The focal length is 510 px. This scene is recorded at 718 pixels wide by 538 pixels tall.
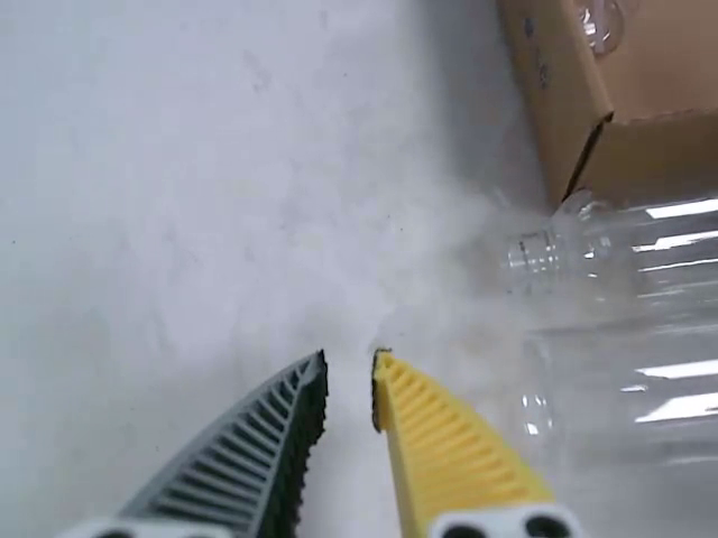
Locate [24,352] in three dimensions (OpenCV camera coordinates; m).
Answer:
(-0.121, 0.030, 0.183)

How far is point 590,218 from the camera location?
178mm

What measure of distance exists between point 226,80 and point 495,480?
199 millimetres

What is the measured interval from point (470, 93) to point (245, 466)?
17.1 centimetres

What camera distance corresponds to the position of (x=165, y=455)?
163mm

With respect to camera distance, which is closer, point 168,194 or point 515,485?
point 515,485

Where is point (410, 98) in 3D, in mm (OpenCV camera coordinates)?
(21, -71, 209)

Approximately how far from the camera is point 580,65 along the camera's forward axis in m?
0.140

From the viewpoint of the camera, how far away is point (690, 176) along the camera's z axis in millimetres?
170

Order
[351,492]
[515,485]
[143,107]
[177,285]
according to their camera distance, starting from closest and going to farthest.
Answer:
[515,485] → [351,492] → [177,285] → [143,107]

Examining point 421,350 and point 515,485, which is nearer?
point 515,485

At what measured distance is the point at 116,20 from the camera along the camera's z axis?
246mm

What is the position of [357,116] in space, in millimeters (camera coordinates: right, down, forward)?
(-1, -63, 208)

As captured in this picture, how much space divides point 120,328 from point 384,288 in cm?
9.6

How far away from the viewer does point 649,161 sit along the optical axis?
158mm

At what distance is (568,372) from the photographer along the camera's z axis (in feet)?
0.524

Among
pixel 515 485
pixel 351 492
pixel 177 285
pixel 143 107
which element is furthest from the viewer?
pixel 143 107

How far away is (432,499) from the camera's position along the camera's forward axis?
0.275 ft

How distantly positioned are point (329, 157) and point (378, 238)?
0.042m

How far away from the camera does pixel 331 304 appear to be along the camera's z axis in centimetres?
17.7

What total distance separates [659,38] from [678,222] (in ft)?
0.269

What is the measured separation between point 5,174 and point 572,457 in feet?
0.801
